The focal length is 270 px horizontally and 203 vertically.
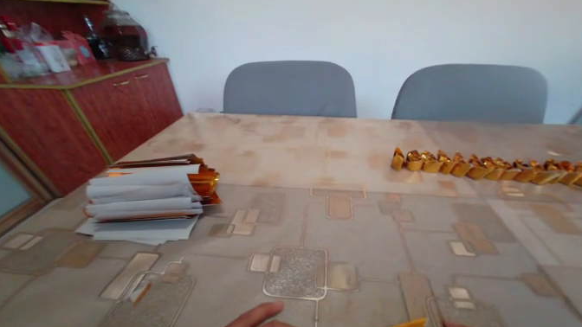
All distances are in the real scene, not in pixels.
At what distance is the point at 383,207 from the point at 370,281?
0.151 meters

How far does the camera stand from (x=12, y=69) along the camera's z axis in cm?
106.0

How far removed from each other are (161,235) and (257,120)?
0.496 meters

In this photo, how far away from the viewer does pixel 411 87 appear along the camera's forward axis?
770 mm

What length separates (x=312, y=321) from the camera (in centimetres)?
25.1

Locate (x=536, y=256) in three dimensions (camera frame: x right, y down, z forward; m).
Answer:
(0.294, 0.147, 0.317)

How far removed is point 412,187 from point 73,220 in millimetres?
509

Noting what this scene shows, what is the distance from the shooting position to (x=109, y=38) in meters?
1.490

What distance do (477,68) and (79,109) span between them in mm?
1398

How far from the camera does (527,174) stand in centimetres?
45.5

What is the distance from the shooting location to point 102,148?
121.3 centimetres

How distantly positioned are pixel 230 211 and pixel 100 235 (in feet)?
0.538

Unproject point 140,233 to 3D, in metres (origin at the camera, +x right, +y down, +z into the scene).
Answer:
(-0.193, 0.120, 0.353)

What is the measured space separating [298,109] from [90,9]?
1.490 m

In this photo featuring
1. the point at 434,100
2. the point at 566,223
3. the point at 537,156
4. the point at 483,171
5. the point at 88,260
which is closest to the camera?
the point at 88,260

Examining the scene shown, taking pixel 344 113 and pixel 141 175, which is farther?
pixel 344 113

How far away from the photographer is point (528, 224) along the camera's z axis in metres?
0.366

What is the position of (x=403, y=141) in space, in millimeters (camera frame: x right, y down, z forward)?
(263, -69, 630)

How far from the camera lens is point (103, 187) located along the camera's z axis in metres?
0.340

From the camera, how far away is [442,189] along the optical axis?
1.475 feet

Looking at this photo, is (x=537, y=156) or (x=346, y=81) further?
(x=346, y=81)

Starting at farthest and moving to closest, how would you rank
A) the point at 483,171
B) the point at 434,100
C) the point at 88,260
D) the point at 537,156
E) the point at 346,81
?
the point at 346,81 → the point at 434,100 → the point at 537,156 → the point at 483,171 → the point at 88,260

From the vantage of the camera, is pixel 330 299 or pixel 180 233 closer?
pixel 330 299
